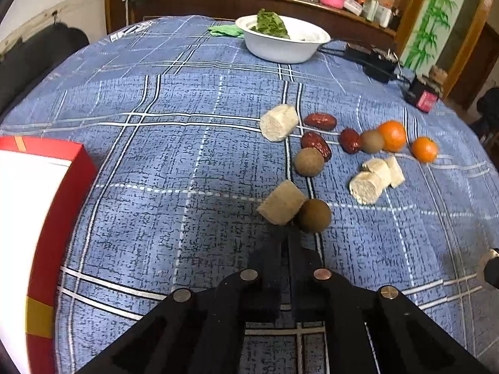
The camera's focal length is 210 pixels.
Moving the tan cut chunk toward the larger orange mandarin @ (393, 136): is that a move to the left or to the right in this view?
right
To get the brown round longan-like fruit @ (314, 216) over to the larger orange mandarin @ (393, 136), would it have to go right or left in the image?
right
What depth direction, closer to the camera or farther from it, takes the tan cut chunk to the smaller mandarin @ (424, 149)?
farther
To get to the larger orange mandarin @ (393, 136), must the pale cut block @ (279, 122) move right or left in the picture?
right
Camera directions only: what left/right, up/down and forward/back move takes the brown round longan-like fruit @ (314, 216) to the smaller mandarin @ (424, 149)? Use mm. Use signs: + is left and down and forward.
(-142, -53, +77)
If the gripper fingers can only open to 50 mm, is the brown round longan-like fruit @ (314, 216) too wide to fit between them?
No.
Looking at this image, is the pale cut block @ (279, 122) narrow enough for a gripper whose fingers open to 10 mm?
No.
